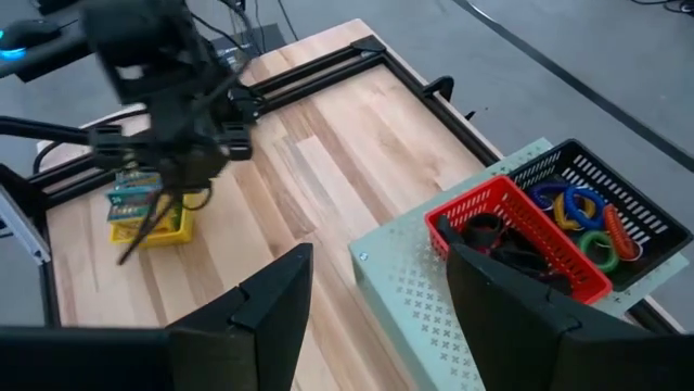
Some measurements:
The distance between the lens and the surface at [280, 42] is 66.4 inches.
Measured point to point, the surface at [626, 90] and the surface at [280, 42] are 73.3 inches apart.
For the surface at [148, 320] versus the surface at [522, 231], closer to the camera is the surface at [522, 231].
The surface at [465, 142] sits 26.0 inches from the camera.
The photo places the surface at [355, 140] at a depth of 27.0 inches.
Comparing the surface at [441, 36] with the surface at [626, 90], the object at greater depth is the surface at [441, 36].
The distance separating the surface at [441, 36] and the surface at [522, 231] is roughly 84.9 inches.
